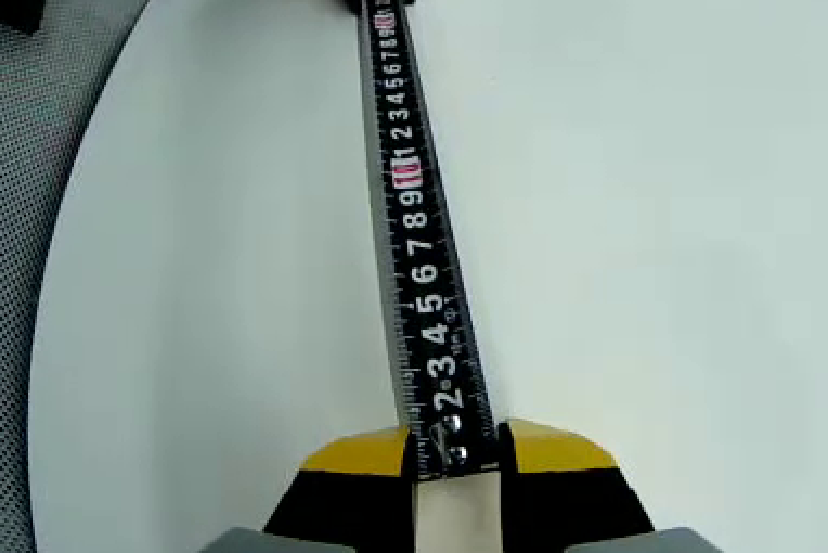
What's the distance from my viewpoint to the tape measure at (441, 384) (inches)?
4.9

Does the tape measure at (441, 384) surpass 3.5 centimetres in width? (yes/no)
no

